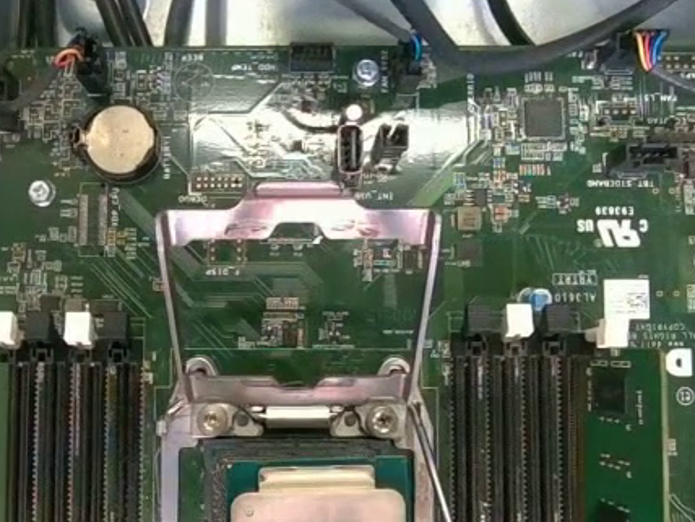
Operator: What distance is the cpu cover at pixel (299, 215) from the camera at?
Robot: approximately 18.3 centimeters
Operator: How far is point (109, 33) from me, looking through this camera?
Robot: approximately 20.0 centimeters
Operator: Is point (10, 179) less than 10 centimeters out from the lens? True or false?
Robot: false
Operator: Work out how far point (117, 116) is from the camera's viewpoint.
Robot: approximately 18.0 centimeters
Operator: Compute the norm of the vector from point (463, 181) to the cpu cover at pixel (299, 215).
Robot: approximately 4.9 centimeters
